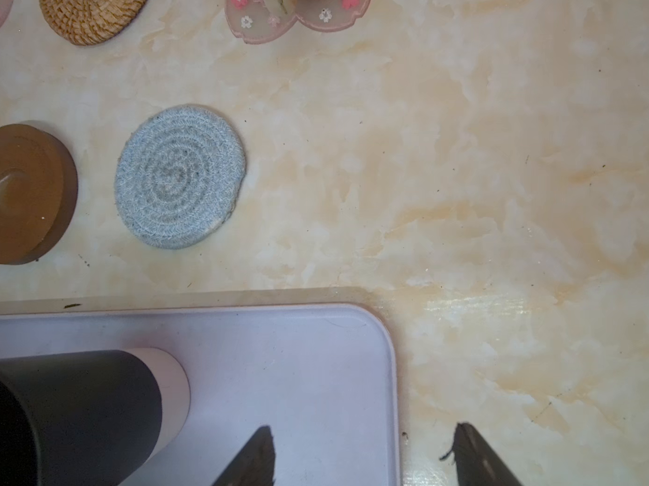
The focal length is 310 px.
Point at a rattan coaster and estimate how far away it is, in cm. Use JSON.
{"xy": [86, 21], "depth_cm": 26.7}
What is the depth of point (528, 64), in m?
0.218
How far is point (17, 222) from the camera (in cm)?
25.6
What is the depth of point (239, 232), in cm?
23.7
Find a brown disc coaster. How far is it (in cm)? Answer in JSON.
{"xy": [15, 190], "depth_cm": 26.1}
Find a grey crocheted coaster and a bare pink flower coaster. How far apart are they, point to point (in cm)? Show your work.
Grey crocheted coaster: pixel (183, 164), depth ≈ 24.1 cm
Bare pink flower coaster: pixel (257, 18), depth ≈ 25.1 cm
Gap in the image plane ≈ 12.5 cm
Depth gap = 25.1 - 24.1 = 1.0 cm
Total distance = sqrt(gap in the image plane^2 + depth gap^2) = sqrt(12.5^2 + 1.0^2) = 12.5 cm
